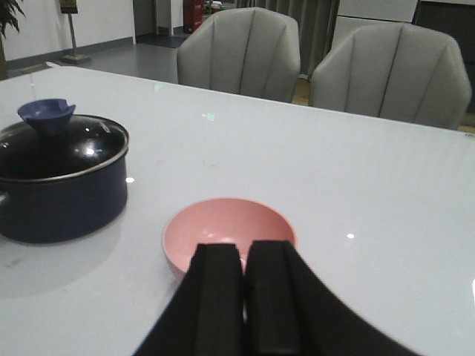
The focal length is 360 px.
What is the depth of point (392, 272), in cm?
42.0
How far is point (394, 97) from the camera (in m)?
1.263
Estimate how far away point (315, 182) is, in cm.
59.1
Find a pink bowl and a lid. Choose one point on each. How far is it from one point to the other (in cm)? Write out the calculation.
Pink bowl: at (238, 222), depth ≈ 43.0 cm
Lid: at (93, 142), depth ≈ 45.2 cm
Gap in the image plane ≈ 20.3 cm
Depth gap = 45.2 - 43.0 = 2.2 cm
Straight-line distance = √(gap in the image plane² + depth gap²) = √(20.3² + 2.2²) = 20.4 cm
